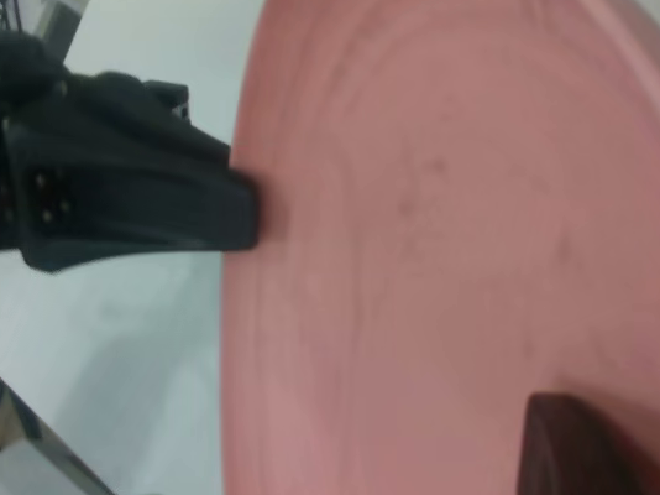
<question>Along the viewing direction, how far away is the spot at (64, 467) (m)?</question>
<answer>The camera is 1.310 m from the spot at (64, 467).</answer>
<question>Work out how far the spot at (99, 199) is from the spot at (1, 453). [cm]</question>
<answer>About 132.2 cm.</answer>
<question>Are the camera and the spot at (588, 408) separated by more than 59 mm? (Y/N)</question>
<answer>Y.</answer>
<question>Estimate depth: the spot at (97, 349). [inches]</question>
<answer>The depth is 23.7 in.</answer>
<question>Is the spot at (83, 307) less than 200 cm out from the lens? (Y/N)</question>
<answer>Y.</answer>
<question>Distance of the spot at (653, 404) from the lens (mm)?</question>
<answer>I'd say 108 mm.</answer>
